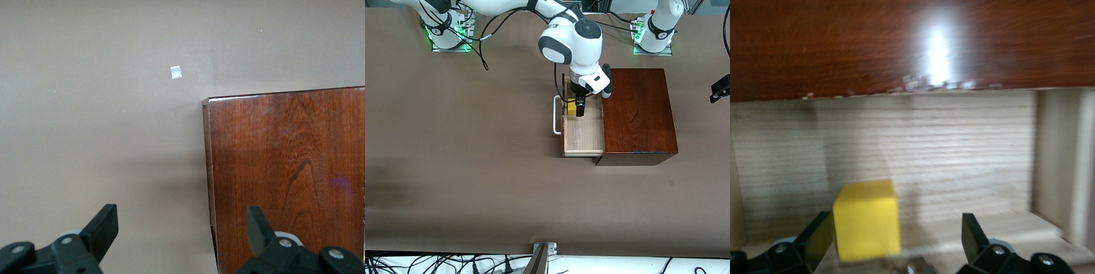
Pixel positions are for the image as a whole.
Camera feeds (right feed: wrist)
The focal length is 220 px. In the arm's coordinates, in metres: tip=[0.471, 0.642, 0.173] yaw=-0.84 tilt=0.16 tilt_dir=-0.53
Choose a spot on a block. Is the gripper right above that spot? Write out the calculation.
Block: pixel (867, 220)
Going straight down, the gripper lands at: (898, 216)
Gap right in the image ≈ -0.024 m
Gap up in the image ≈ -0.001 m
Image right, in the arm's axes = (cos(yaw), sin(yaw)) = (cos(-0.84), sin(-0.84)) = (0.667, -0.745)
Image up, in the arm's axes = (-sin(yaw), cos(yaw)) = (0.745, 0.667)
Move = gap right × image right + gap up × image up = -0.024 × (0.667, -0.745) + (-0.001) × (0.745, 0.667) = (-0.017, 0.017) m
Target = tip + move = (0.471, 0.642) + (-0.017, 0.017) = (0.454, 0.659) m
Length of the move = √((-0.017)² + 0.017²) = 0.024 m
Lined up (within 0.02 m)? 0.024 ≥ 0.02, so no
